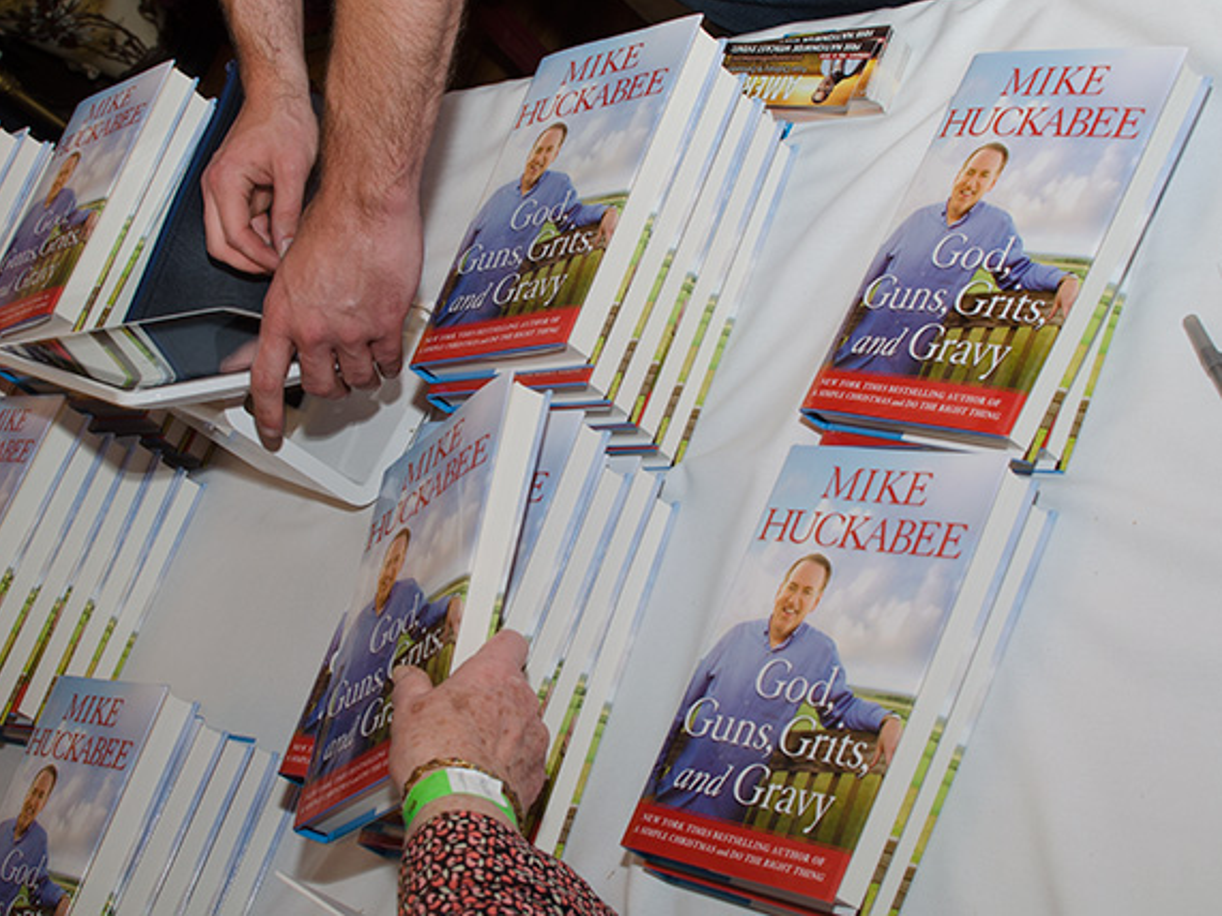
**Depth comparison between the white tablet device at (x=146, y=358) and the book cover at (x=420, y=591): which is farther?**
The white tablet device

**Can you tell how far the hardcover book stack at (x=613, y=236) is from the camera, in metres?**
1.08 metres

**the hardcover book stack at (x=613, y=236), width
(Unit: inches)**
6 inches

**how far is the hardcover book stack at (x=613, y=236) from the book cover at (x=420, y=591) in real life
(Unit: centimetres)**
23 centimetres

